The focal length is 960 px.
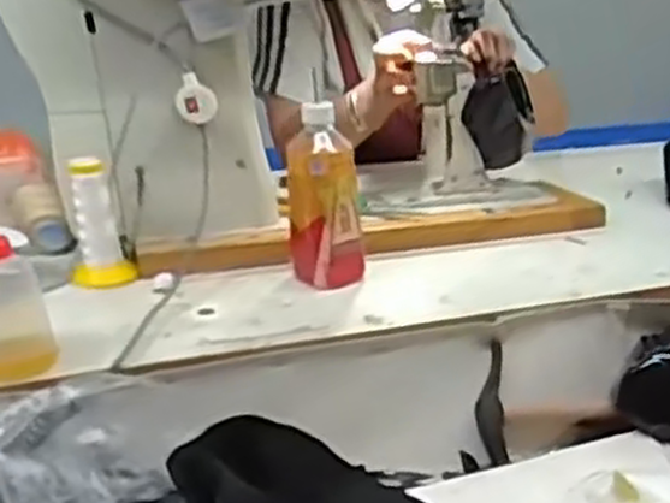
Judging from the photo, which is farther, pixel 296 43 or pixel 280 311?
pixel 296 43

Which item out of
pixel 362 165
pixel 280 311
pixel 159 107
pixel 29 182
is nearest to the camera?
pixel 280 311

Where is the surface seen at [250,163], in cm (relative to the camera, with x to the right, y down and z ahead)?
(-8.2, -9.3, 114.1)

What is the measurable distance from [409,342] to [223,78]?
36.1 centimetres

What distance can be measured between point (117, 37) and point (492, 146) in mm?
436

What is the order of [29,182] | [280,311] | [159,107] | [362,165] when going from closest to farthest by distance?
1. [280,311]
2. [159,107]
3. [29,182]
4. [362,165]

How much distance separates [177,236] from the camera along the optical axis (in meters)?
1.118

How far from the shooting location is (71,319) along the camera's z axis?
0.988 metres

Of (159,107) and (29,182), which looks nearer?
(159,107)

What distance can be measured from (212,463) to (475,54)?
2.332 feet

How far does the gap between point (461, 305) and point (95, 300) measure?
35.1 centimetres

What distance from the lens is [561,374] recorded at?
0.991 metres

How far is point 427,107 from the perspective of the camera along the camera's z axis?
1.236 metres

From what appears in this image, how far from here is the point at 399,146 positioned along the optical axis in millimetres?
1425

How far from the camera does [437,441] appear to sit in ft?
3.049

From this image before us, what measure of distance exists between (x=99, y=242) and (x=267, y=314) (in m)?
0.196

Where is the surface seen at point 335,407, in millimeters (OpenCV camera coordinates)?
(2, 147, 926)

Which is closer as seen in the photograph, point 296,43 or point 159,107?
point 159,107

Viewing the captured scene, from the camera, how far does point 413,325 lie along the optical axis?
0.956 meters

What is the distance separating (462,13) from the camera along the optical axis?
1.172 meters

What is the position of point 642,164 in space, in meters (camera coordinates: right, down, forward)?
(0.454, -0.134, 1.397)

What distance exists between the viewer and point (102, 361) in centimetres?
90.3

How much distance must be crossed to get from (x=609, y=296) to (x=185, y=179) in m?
0.462
